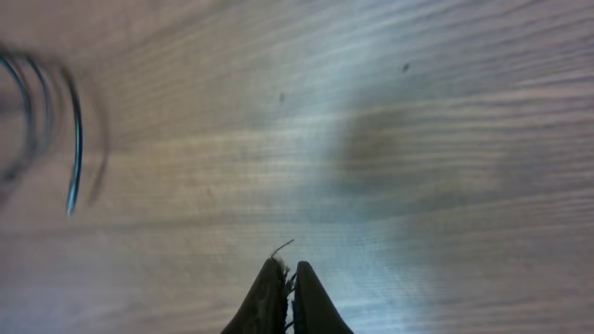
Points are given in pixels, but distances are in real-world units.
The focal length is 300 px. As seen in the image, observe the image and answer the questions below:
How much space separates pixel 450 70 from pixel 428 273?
158 mm

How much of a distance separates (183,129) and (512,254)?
28.3 cm

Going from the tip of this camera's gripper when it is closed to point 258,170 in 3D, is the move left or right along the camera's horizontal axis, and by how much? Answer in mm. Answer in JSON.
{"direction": "left", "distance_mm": 30}

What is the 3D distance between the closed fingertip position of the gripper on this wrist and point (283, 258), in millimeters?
181

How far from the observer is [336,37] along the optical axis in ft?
0.72

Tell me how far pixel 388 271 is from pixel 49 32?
0.37 meters

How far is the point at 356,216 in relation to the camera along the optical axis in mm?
246

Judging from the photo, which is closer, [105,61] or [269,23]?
[269,23]

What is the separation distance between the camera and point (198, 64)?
0.25 m

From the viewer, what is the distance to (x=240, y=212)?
26.8 centimetres

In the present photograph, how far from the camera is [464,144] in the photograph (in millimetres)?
216

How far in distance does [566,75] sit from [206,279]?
12.90 inches

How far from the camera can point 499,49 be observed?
7.84 inches

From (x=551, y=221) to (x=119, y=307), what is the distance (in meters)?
0.41

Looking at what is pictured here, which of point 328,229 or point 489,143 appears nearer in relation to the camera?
point 489,143

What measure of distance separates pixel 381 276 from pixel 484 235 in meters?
0.09

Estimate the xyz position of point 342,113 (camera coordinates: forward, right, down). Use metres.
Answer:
(0.230, 0.036, -0.040)

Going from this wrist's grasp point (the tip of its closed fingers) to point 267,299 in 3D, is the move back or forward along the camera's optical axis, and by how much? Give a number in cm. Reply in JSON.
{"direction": "back", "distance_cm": 2.7}

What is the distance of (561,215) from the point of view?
21.3 centimetres

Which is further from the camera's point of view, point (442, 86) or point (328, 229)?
point (328, 229)

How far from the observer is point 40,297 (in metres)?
0.35

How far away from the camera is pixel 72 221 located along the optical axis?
313 mm

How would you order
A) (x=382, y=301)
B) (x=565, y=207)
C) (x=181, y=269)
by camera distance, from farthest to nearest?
(x=181, y=269) → (x=382, y=301) → (x=565, y=207)

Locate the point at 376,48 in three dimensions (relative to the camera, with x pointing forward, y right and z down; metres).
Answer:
(0.215, 0.059, -0.084)

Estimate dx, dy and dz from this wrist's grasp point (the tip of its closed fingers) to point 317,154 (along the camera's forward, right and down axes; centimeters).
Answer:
(14.7, 1.9, -4.4)

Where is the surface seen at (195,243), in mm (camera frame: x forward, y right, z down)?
(286, -94, 74)

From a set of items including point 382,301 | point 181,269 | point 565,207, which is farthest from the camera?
point 181,269
